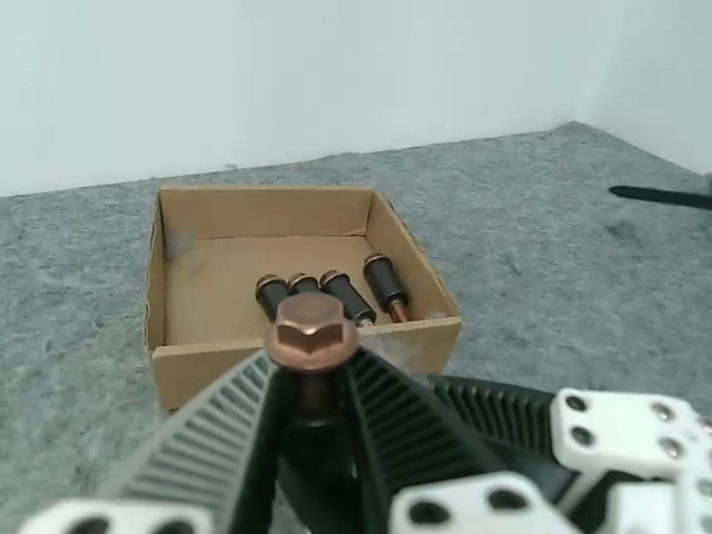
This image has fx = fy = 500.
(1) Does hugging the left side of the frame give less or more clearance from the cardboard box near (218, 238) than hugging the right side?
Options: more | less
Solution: less
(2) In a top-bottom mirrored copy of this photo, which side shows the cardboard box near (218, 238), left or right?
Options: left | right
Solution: left
